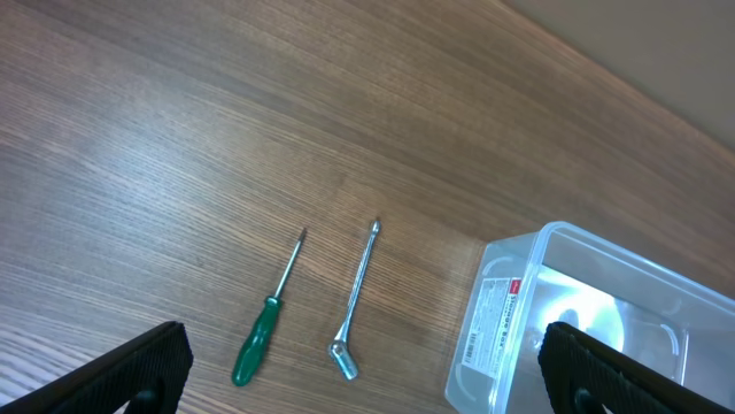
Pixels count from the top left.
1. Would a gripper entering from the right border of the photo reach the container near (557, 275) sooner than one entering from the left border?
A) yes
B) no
A)
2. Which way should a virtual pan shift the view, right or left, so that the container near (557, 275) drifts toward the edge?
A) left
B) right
A)
